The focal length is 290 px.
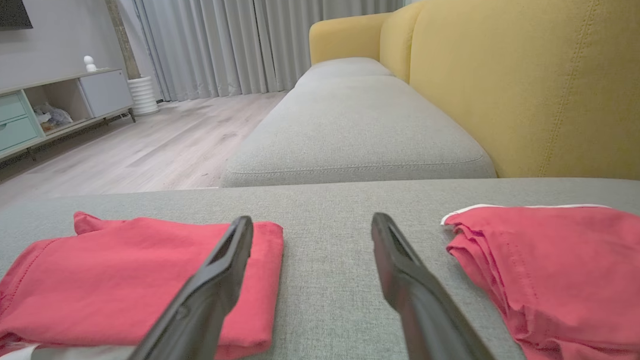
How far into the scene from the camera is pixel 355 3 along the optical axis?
10.657ft

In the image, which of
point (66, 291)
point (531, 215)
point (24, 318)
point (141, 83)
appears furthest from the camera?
point (141, 83)

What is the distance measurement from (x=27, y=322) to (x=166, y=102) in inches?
161.56

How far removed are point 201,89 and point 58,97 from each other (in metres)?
1.651

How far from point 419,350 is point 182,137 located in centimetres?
234.4

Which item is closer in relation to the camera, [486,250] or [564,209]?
[486,250]

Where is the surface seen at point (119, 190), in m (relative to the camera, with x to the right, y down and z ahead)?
(-0.969, 0.048, 1.366)

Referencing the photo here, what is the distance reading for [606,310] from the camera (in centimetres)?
15.9

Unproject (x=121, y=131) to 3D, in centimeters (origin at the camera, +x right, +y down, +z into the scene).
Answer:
(-172.8, -42.6, 249.7)

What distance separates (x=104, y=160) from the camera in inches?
70.95

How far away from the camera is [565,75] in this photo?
44.5 cm

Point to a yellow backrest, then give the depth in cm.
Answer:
(551, 70), 46.2 cm

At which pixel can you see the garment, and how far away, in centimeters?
(129, 279), 20.3 centimeters

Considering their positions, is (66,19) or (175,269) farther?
(66,19)

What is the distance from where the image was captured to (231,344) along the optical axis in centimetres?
17.0

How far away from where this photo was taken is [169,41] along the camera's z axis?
11.407 ft

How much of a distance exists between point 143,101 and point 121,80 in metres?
0.411

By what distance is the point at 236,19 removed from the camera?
3352 millimetres

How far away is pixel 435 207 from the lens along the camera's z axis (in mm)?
320
